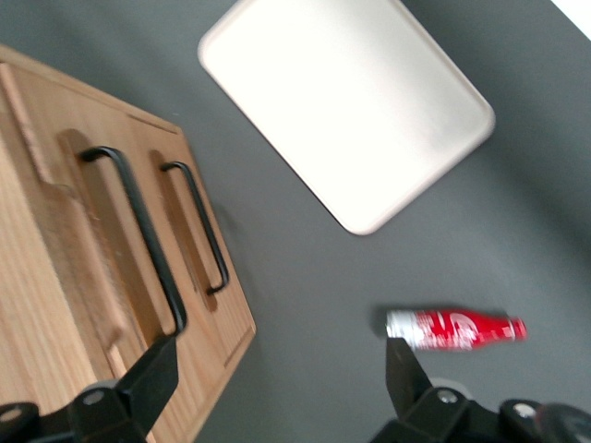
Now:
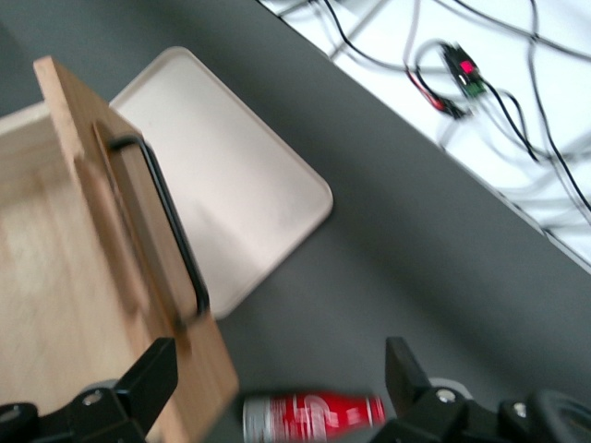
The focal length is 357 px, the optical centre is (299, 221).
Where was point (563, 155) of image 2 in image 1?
out of view
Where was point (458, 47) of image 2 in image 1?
out of view
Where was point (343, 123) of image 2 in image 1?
[513, 34]
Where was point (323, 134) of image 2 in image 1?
[488, 46]
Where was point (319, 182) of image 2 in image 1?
[478, 101]
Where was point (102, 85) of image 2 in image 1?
out of view
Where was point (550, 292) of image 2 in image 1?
out of view
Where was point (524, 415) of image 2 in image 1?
on the gripper
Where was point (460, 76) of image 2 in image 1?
out of view
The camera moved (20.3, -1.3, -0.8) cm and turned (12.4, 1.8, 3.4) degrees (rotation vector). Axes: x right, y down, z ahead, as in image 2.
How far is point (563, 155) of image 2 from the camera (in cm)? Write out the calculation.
Match in image 1: out of view, so can't triangulate
Depth by eye ~ 53.3 cm
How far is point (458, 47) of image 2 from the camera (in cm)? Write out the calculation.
Match in image 1: out of view, so can't triangulate
Depth by eye ~ 56.5 cm
